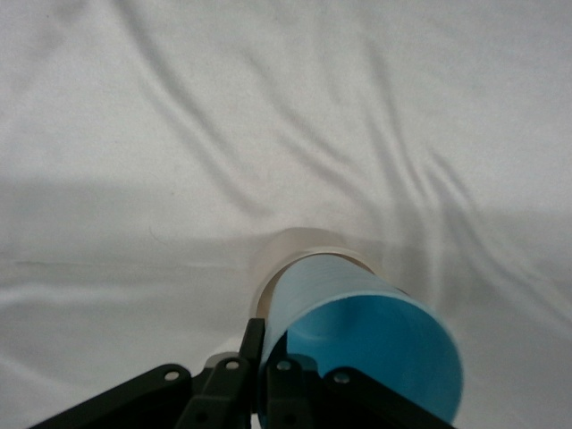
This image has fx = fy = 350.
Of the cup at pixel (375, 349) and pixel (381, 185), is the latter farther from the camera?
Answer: yes
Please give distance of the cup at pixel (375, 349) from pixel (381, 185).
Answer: The distance separating the cup at pixel (375, 349) and pixel (381, 185) is roughly 0.151 meters.
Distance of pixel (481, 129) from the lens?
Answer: Measured from the camera, pixel (481, 129) is 0.299 meters away.
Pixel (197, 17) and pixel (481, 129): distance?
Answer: A straight line from pixel (197, 17) to pixel (481, 129) would be 0.251 meters long.
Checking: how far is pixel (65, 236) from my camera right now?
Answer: From where the picture was taken, pixel (65, 236) is about 0.275 meters away.
